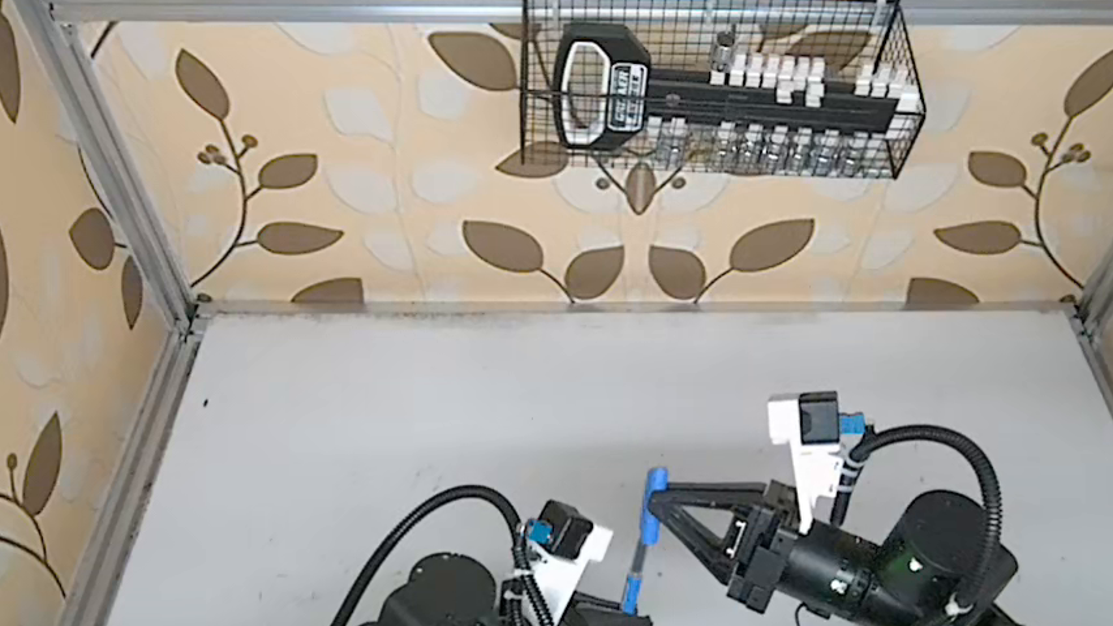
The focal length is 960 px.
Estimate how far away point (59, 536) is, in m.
0.98
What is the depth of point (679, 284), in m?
1.24
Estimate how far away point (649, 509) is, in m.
0.68
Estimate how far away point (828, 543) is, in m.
0.65
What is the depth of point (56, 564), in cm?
99.7
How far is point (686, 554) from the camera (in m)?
0.67
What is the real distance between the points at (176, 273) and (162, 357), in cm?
11.2
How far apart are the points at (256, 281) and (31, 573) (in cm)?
44.7
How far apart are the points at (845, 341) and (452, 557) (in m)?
0.79
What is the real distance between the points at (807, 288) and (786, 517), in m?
0.65
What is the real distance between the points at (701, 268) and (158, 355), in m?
0.71
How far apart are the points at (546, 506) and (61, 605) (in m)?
0.64
